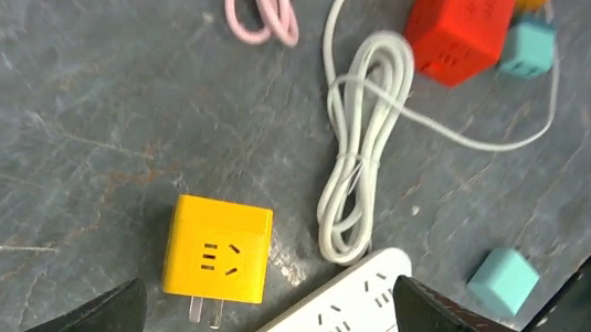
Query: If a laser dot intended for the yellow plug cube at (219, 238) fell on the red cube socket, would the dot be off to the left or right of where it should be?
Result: right
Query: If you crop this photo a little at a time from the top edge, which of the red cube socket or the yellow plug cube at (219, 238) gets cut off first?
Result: the red cube socket
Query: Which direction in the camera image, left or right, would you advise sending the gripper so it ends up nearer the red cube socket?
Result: right
